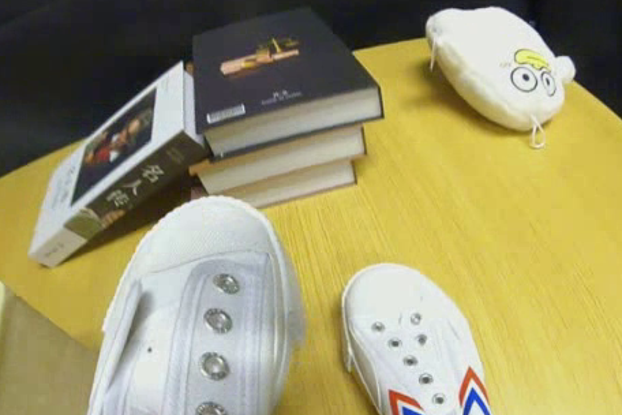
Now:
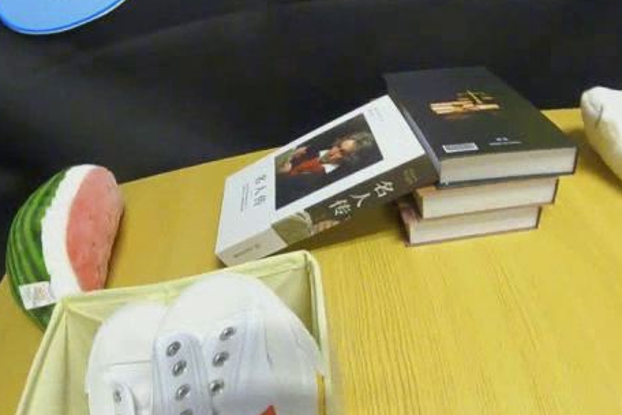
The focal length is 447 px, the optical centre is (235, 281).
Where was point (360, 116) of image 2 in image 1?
[153, 90]
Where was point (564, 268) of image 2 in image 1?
[382, 230]
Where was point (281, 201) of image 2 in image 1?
[75, 196]
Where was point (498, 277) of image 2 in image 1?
[298, 250]
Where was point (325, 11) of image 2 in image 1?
out of view
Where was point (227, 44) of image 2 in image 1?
[47, 34]
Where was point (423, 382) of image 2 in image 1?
hidden
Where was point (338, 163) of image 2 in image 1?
[121, 148]
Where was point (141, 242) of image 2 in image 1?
out of view
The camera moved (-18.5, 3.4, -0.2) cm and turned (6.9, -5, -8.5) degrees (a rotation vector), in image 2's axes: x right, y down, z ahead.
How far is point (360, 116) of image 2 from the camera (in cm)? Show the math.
In image 1: (153, 90)
Lens distortion: too large to triangulate
Depth ≈ 53.7 cm
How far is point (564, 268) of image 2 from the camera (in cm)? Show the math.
In image 1: (382, 230)
Lens distortion: too large to triangulate
Depth ≈ 39.8 cm
